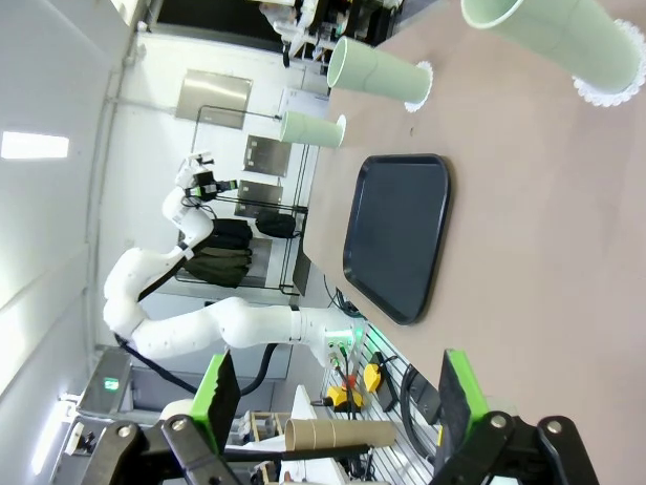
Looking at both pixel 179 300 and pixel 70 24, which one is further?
pixel 179 300

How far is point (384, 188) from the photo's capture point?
2.334 ft

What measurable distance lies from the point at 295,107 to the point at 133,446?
4.361 m

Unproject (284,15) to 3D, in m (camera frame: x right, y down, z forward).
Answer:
(-0.353, -2.068, 3.015)

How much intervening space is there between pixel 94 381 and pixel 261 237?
2790 millimetres

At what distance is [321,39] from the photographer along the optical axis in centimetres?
289.9

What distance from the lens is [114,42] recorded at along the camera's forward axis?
3.144 meters

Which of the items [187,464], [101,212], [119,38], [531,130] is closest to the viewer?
[187,464]

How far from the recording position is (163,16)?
140.90 inches

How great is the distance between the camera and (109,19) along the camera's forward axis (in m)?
2.829

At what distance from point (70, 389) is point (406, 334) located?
422.1 cm

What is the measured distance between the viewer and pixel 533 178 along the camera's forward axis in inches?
14.27

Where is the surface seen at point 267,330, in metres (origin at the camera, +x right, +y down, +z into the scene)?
(-0.149, 0.236, 0.998)

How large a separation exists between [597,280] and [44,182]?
3458 millimetres

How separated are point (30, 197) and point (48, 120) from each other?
25.13 inches

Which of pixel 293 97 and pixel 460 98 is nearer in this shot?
pixel 460 98

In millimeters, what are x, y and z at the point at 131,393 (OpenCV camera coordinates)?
(-2531, 1950, 4275)

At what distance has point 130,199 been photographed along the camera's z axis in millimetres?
3929

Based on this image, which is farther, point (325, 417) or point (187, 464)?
point (325, 417)

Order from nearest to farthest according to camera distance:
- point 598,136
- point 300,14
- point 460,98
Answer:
point 598,136, point 460,98, point 300,14

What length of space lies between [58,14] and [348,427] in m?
3.206

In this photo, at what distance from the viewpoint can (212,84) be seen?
12.869ft

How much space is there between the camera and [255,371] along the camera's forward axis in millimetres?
4415
